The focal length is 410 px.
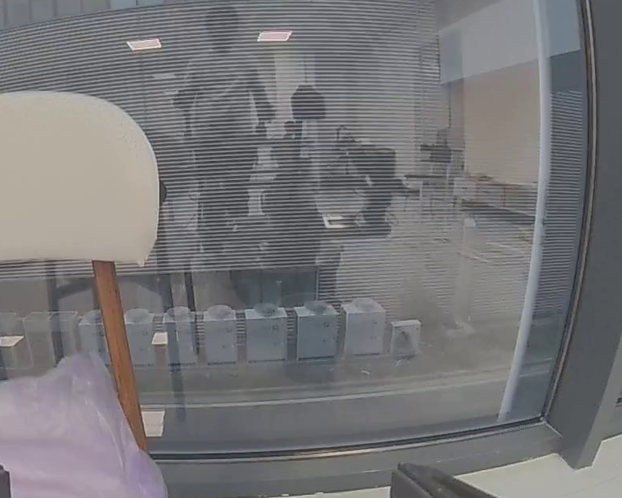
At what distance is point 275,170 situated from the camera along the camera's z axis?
0.769m

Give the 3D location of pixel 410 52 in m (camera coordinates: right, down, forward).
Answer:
(0.205, -0.374, 0.784)

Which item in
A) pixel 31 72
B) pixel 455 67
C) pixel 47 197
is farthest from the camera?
pixel 455 67

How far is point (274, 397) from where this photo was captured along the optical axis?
872mm

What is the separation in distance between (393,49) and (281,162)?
309mm

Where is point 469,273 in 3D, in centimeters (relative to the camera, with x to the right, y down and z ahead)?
(34.4, 5.0, 91.1)

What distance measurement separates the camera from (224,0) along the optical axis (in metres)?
0.677

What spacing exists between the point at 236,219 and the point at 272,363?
31.3cm

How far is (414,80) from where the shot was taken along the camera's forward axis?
79.8cm

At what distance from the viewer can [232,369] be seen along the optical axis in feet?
2.744

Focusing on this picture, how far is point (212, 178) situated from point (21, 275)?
1.394ft

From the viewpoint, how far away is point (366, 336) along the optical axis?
889 millimetres

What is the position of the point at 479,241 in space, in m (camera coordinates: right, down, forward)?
(0.360, -0.017, 0.899)

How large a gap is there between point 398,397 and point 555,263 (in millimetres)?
475

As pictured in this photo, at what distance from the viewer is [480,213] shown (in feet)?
2.907

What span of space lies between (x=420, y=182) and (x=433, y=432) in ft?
1.952

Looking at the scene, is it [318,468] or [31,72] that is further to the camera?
[318,468]

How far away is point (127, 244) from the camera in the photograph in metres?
0.364

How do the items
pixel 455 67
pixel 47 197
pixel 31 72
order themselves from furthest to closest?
pixel 455 67, pixel 31 72, pixel 47 197

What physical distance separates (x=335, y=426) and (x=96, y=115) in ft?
2.723

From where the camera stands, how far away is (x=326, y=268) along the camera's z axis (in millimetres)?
834

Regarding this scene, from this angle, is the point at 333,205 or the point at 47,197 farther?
the point at 333,205

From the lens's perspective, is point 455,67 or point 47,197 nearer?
point 47,197
